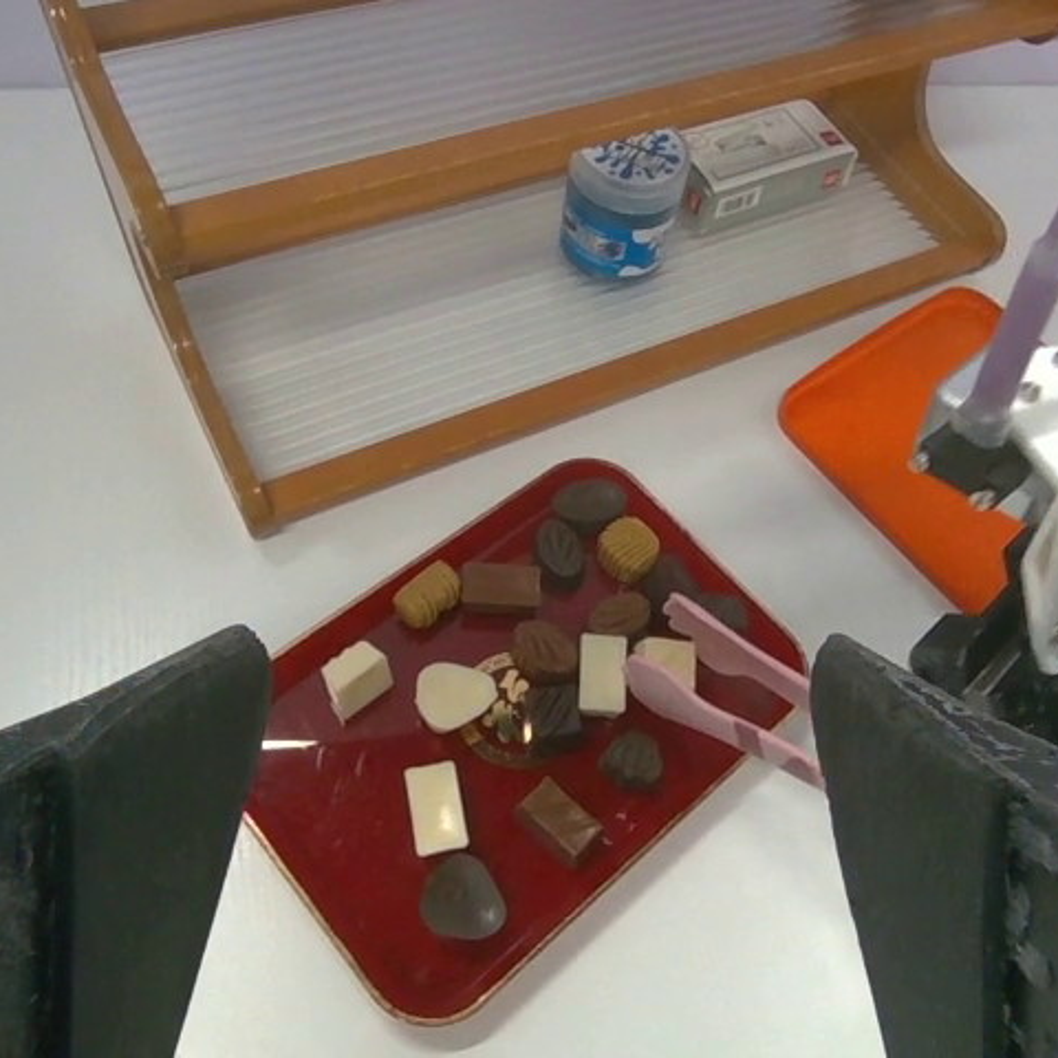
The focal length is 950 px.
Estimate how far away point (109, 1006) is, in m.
0.098
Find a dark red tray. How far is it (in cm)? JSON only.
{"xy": [327, 805], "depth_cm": 39.9}
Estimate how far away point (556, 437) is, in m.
0.512
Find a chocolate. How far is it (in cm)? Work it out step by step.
Location: (547, 814)
Opposite edges: (531, 794), (590, 853)
Size in pixels = sqrt((590 - 531)^2 + (853 - 794)^2) = 83 px
Physical size ≈ 3.4 cm
Distance = focal length * physical size / size in pixels = 950 * 3.4 / 83 = 38.9 cm
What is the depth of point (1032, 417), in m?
0.224
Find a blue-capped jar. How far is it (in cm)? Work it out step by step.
Location: (627, 181)
Opposite edges: (567, 195), (677, 207)
Size in pixels = sqrt((677 - 567)^2 + (207 - 195)^2) = 111 px
Physical size ≈ 6.0 cm
Distance = focal length * physical size / size in pixels = 950 * 6.0 / 111 = 51.4 cm
